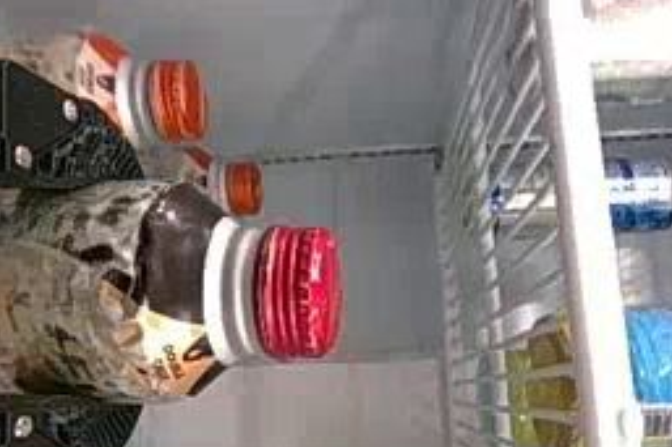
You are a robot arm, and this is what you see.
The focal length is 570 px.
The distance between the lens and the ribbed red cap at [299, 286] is 151 mm.
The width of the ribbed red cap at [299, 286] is 23 mm.
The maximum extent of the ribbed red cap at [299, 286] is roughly 35 mm.
